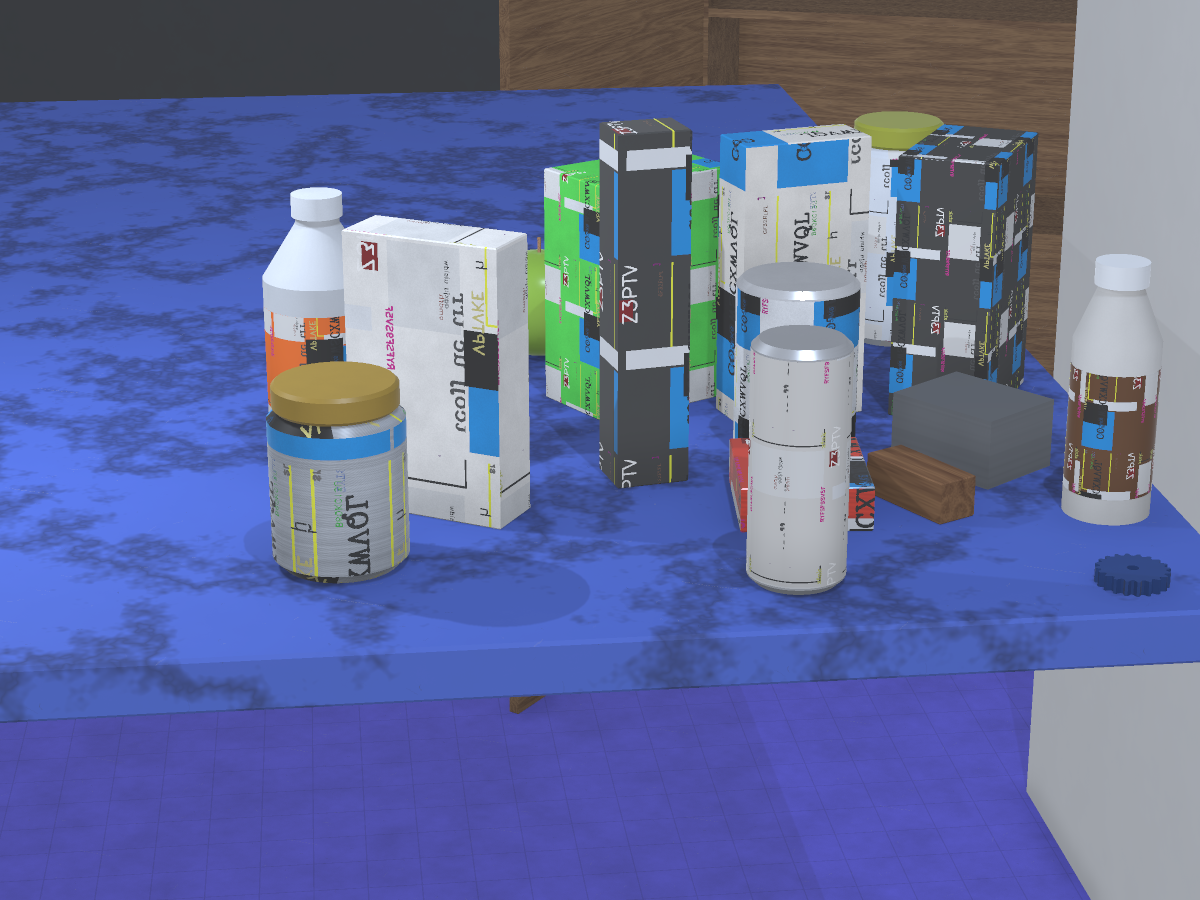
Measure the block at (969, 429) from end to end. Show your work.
Actual size ≈ 9.7 cm
Opposite edges: (893, 407), (1050, 453)
Size in pixels = √((1050 − 893)² + (453 − 407)²) = 164 px
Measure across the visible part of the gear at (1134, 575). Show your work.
Actual size ≈ 3.9 cm
Opposite edges: (1094, 575), (1170, 575)
Size in pixels = 1170 − 1094 = 76 px
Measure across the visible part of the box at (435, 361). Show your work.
Actual size ≈ 16.7 cm
Opposite edges: (434, 222), (437, 517)
Size in pixels = √((437 − 434)² + (517 − 222)²) = 295 px
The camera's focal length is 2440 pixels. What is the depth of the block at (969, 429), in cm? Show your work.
Depth = focal length × actual size / size in pixels = 2440 × 9.7 / 164 = 144.3 cm
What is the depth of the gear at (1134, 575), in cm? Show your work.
Depth = focal length × actual size / size in pixels = 2440 × 3.9 / 76 = 125.2 cm
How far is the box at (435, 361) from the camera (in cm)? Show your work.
Depth = focal length × actual size / size in pixels = 2440 × 16.7 / 295 = 138.1 cm
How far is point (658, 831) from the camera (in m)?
2.802
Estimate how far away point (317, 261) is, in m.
1.414
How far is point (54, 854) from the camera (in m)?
2.753
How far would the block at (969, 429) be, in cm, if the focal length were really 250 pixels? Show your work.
Depth = focal length × actual size / size in pixels = 250 × 9.7 / 164 = 14.8 cm
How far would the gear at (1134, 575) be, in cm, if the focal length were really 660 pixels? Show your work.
Depth = focal length × actual size / size in pixels = 660 × 3.9 / 76 = 33.9 cm
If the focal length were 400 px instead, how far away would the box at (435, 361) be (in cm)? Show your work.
Depth = focal length × actual size / size in pixels = 400 × 16.7 / 295 = 22.6 cm
